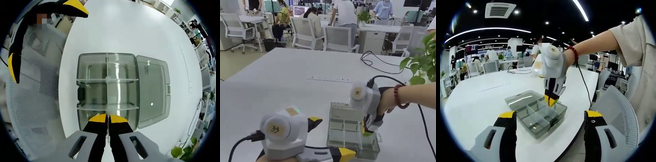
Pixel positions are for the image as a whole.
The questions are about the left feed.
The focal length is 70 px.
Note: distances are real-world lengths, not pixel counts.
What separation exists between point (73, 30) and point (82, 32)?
42 mm

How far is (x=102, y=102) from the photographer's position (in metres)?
0.17

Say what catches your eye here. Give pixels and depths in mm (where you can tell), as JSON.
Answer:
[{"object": "clear plastic box", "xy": [91, 94]}, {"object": "seated short divider", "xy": [107, 67], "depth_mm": 175}, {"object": "held short divider", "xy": [108, 134]}]

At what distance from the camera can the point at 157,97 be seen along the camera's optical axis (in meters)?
0.15

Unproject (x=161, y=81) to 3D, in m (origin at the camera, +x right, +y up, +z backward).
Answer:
(0.140, 0.003, -0.152)

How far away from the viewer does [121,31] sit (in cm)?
19.5

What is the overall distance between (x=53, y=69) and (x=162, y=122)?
41.0 cm

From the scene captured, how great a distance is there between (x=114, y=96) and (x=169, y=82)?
0.16m

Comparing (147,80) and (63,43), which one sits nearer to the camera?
(147,80)

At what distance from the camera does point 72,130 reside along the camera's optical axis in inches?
6.00

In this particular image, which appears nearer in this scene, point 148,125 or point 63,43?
point 148,125

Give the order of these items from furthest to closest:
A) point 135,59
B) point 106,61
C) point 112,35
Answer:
1. point 112,35
2. point 106,61
3. point 135,59

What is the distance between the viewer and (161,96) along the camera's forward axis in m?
0.15

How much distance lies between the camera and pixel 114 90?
17.0 centimetres

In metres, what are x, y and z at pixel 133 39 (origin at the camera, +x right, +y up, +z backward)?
(0.083, 0.139, -0.192)

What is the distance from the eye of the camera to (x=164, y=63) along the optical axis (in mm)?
154

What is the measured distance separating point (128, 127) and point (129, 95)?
108 mm

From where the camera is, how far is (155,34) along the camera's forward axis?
205 mm
